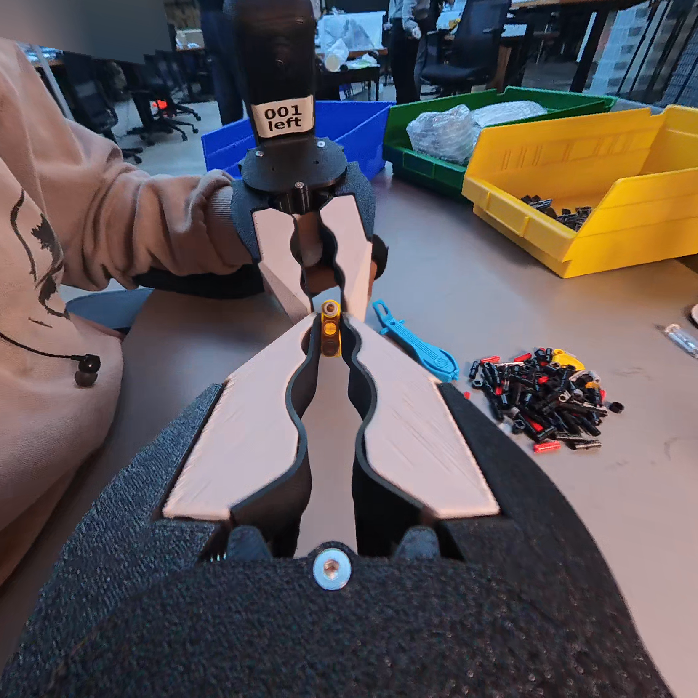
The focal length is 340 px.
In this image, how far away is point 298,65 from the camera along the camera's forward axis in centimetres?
18.8

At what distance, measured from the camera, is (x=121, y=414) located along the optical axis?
0.825 ft

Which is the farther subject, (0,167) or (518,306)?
(518,306)

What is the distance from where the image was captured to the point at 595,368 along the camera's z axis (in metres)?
0.27

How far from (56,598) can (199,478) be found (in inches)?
1.01

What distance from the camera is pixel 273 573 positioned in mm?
50

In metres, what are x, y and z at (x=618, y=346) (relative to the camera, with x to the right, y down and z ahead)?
(0.222, -0.002, 0.290)

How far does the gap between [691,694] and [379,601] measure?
194 millimetres

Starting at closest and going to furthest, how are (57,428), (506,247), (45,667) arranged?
(45,667), (57,428), (506,247)

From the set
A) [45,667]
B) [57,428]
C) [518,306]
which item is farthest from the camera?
[518,306]

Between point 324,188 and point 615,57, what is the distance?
6.45 metres

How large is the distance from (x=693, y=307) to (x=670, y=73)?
5.80 meters

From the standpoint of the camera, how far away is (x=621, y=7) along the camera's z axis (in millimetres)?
2414

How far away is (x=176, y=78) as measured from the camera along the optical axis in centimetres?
399.4

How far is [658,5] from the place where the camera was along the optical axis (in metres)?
3.99

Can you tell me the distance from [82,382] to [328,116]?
0.65 metres

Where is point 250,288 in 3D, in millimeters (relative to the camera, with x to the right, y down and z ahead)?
(-106, -64, 358)

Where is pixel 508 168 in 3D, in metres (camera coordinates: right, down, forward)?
(0.214, -0.244, 0.468)

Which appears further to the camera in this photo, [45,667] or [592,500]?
[592,500]

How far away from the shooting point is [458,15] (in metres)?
3.59

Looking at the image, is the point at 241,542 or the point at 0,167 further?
the point at 0,167

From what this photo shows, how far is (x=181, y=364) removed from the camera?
0.29 meters

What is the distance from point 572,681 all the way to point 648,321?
1.199ft
